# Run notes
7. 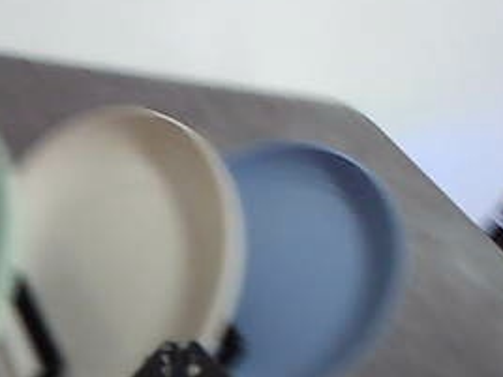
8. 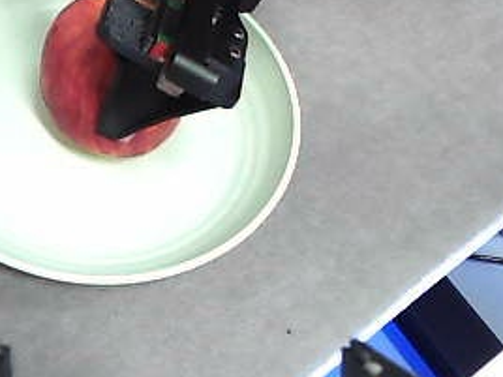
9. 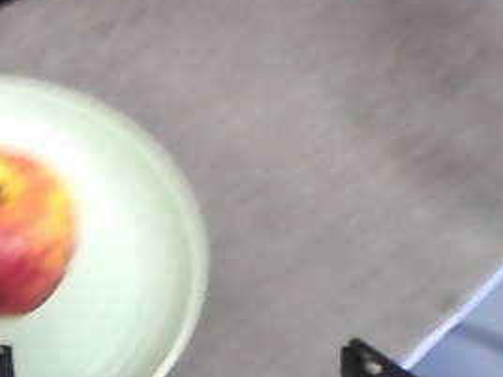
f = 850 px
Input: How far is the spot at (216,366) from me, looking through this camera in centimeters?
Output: Somewhere near 40.3 centimetres.
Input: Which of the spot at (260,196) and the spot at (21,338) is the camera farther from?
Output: The spot at (260,196), I'd say.
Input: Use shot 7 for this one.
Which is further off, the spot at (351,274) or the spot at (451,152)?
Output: The spot at (451,152) is the farther one.
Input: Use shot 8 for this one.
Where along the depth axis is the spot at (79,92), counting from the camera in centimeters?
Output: Maybe 37.3 centimetres.
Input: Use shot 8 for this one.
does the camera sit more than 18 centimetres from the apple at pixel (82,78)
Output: yes
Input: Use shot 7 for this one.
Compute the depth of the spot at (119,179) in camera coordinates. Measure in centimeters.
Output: Maybe 53.0 centimetres.
